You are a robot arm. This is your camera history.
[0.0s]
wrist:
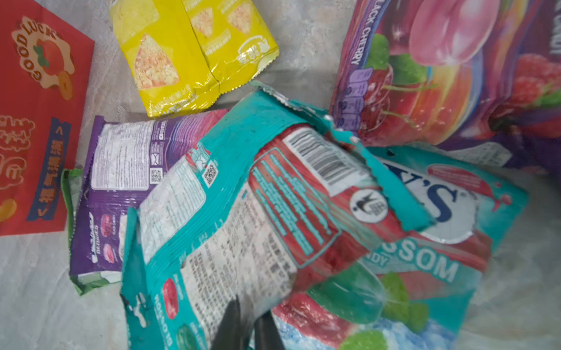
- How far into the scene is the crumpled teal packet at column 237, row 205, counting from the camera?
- around 10.6 centimetres
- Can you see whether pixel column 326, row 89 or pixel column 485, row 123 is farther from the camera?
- pixel column 326, row 89
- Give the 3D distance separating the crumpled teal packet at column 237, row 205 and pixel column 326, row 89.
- around 11.7 centimetres
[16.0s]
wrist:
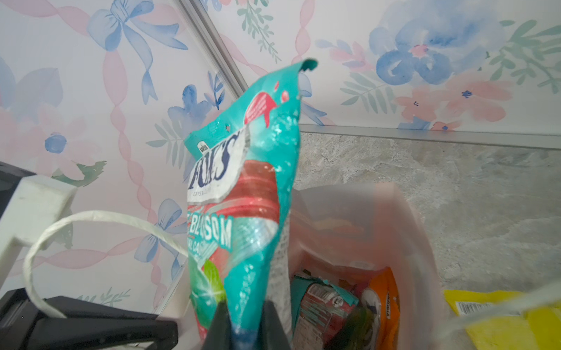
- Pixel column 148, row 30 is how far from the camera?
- around 43.7 centimetres
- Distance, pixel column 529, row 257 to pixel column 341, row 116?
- around 35.7 centimetres
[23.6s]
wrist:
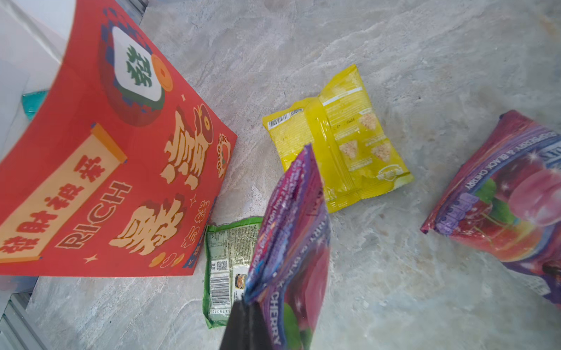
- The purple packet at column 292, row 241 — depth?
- around 10.4 centimetres
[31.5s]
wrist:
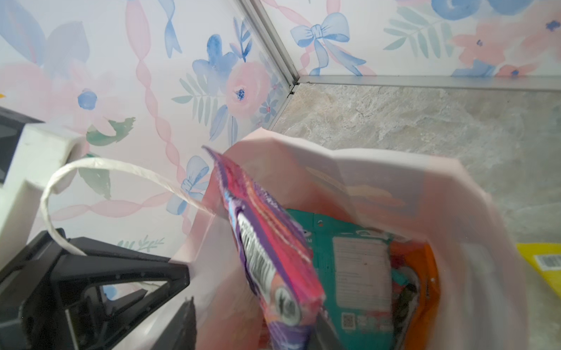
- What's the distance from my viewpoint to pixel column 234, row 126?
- around 60.1 centimetres
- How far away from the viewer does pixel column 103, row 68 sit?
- around 36.9 centimetres
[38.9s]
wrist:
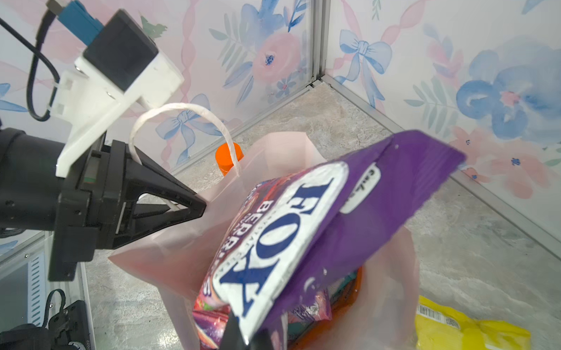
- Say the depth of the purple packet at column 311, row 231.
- around 7.8 centimetres
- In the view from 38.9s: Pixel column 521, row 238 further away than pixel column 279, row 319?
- yes
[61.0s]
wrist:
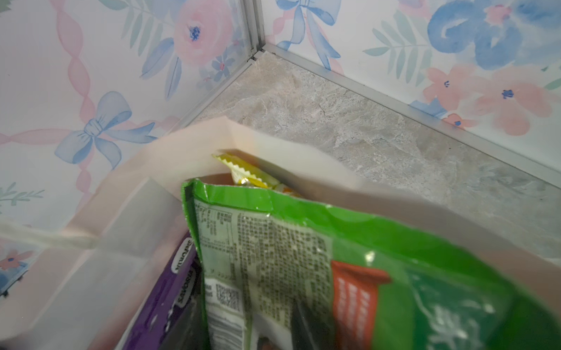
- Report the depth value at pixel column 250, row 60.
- around 54.2 centimetres
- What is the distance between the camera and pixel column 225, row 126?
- around 10.6 centimetres
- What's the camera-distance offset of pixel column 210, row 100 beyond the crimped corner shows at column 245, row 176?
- around 38.0 centimetres
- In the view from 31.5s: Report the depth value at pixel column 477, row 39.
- around 39.4 centimetres
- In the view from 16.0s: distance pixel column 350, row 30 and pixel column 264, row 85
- around 39.6 centimetres
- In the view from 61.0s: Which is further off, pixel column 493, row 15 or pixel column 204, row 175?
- pixel column 493, row 15
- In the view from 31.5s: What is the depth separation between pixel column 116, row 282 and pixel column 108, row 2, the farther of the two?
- around 22.3 centimetres
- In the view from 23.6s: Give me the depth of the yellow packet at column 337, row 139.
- around 28.7 centimetres
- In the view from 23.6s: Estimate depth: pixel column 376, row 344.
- around 24.9 centimetres
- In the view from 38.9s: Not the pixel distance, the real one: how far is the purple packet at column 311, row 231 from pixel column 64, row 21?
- around 15.2 centimetres
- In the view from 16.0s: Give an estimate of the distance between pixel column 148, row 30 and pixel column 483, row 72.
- around 55.8 centimetres
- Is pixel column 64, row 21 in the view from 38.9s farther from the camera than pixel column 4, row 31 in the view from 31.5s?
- no
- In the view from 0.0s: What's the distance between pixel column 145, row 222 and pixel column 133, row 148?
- around 7.1 centimetres
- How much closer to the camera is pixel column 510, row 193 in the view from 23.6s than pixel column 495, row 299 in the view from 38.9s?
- 16.8 centimetres
